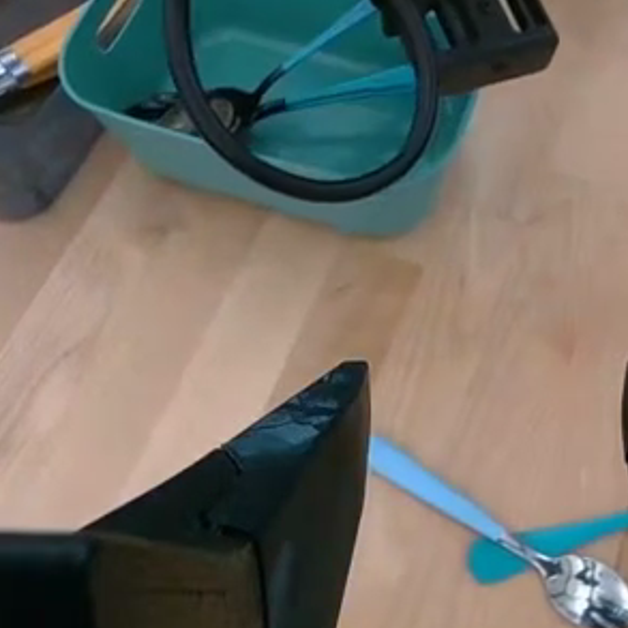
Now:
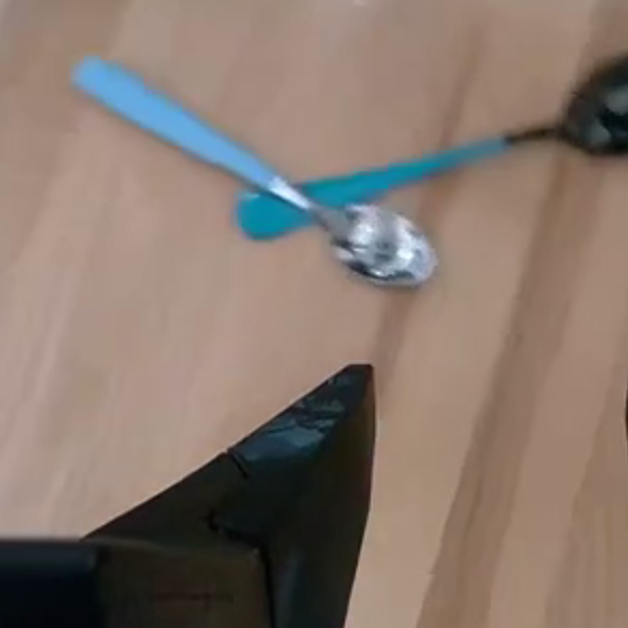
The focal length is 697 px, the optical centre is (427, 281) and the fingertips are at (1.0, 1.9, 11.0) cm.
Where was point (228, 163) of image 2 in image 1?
[460, 515]
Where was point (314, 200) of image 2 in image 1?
[529, 548]
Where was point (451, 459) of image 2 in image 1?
out of view
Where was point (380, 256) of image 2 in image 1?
[586, 604]
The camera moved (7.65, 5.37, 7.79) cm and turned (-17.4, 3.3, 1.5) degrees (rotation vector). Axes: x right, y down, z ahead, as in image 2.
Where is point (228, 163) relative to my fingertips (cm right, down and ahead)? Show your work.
In image 1: (460, 515)
Lens distortion: small
With the camera's turn undone = (460, 515) rotated by (17.4, -3.3, -1.5) degrees = (422, 295)
Shift in x = 422 - 228 = 194 px
Pixels from centre = 422 - 427 = -5 px
Depth = (focal length * move right - pixels from centre * move ahead) / shift = (697 * 7.65 - (-5) * 7.79) / 194 = (5332.05 - (-38.95)) / 194 = 5371 / 194 = 27.7 cm
Right of the camera = (x - centre x) * depth / focal length = (228 - 427) * 27.7 / 697 = -7.9 cm
Down from the camera = (y - centre y) * depth / focal length = (163 - 281) * 27.7 / 697 = -4.7 cm
From the fingertips = (right, down, depth) - fingertips = (-7.9, -4.7, 27.7) - (1.0, 1.9, 11.0) = (-8.9, -6.6, 16.7) cm
Would closing now pinch that exact spot? no
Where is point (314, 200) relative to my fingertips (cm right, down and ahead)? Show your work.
In image 1: (529, 548)
Lens distortion: small
With the camera's turn undone = (529, 548) rotated by (17.4, -3.3, -1.5) degrees = (487, 321)
Shift in x = 487 - 314 = 173 px
Pixels from centre = 487 - 427 = 60 px
Depth = (focal length * move right - pixels from centre * move ahead) / shift = (697 * 7.65 - 60 * 7.79) / 173 = (5332.05 - 467.4) / 173 = 4864.65 / 173 = 28.1 cm
Right of the camera = (x - centre x) * depth / focal length = (314 - 427) * 28.1 / 697 = -4.6 cm
Down from the camera = (y - centre y) * depth / focal length = (200 - 281) * 28.1 / 697 = -3.3 cm
From the fingertips = (right, down, depth) - fingertips = (-4.6, -3.3, 28.1) - (1.0, 1.9, 11.0) = (-5.6, -5.2, 17.1) cm
Would closing now pinch that exact spot? no
